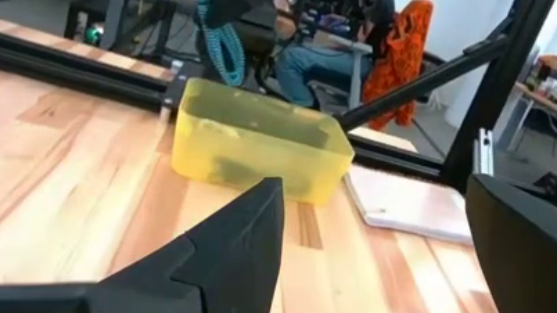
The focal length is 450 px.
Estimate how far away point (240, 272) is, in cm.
7.2
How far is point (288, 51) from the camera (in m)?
2.098
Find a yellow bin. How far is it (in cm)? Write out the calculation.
Location: (251, 139)
Edges: (176, 123), (347, 170)
Size in the image = √((347 − 176)² + (170 − 123)²) = 177 px
True size ≈ 17.4 cm
Distance = focal length × true size ÷ size in the image = 450 × 17.4 ÷ 177 = 44.2 cm
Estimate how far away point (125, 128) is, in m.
0.487
